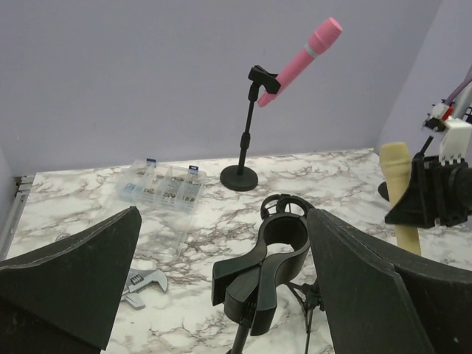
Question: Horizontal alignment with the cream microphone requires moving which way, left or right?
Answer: Right.

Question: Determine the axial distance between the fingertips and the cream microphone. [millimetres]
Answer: 234 millimeters.

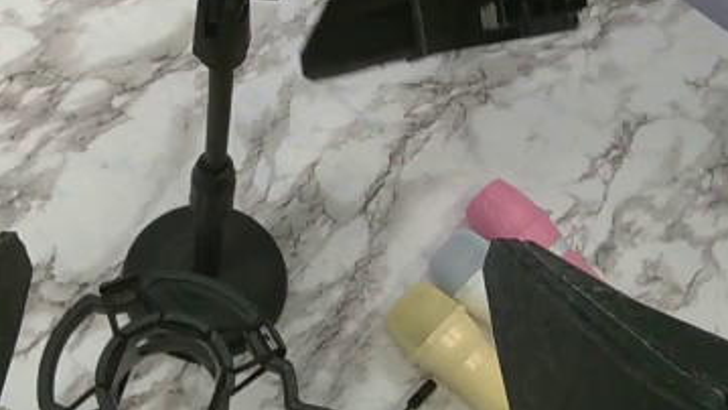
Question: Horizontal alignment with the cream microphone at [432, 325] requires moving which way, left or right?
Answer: Right.

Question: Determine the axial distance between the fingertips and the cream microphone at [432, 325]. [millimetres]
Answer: 156 millimeters.

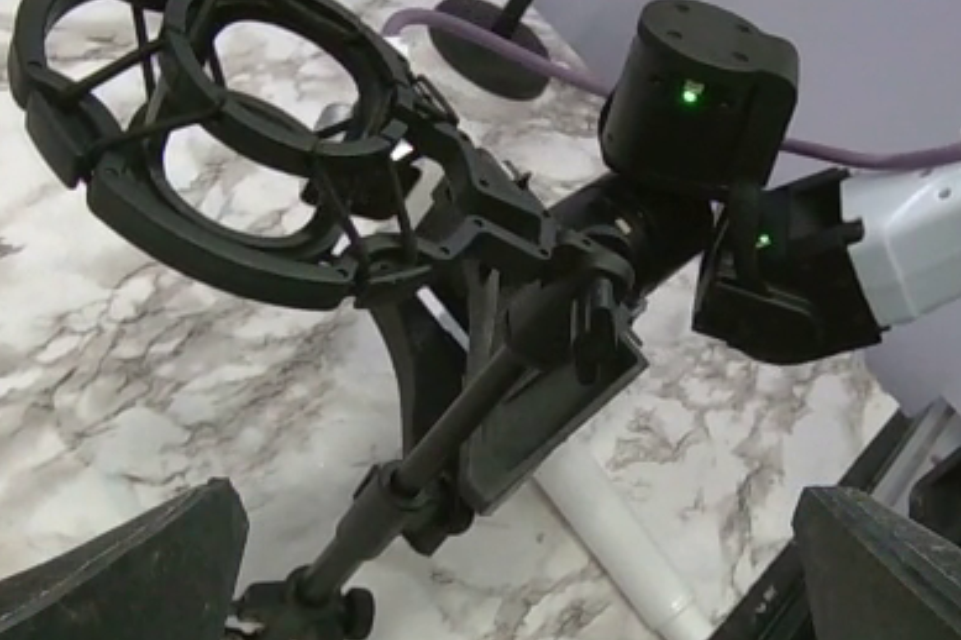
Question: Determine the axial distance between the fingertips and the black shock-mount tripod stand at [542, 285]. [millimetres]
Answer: 94 millimeters.

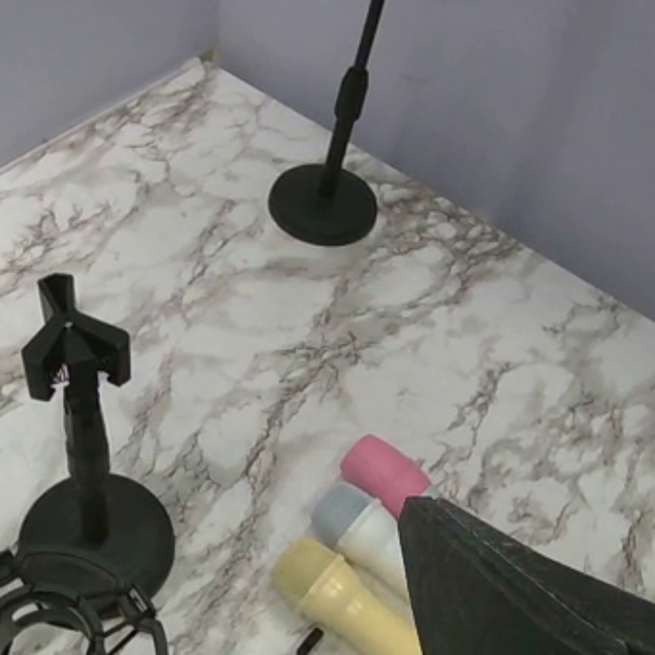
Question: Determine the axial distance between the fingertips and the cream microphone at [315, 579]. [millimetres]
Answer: 156 millimeters.

